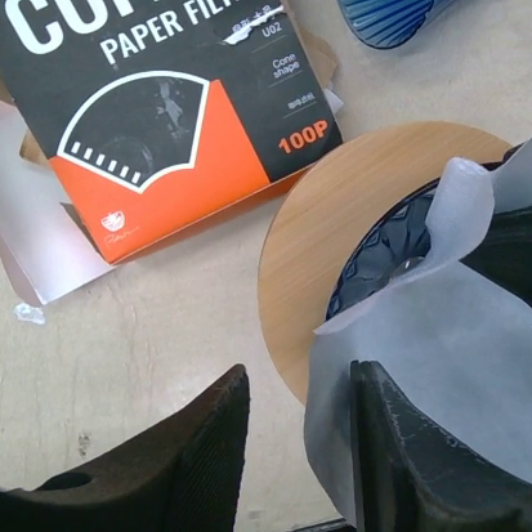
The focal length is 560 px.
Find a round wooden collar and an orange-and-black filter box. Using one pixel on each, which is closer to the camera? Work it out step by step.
Round wooden collar: at (371, 171), depth ≈ 19.0 cm
Orange-and-black filter box: at (148, 56), depth ≈ 25.5 cm
Depths: 19.0 < 25.5
Closer: round wooden collar
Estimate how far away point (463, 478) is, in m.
0.07
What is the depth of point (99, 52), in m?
0.25
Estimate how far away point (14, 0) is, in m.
0.24
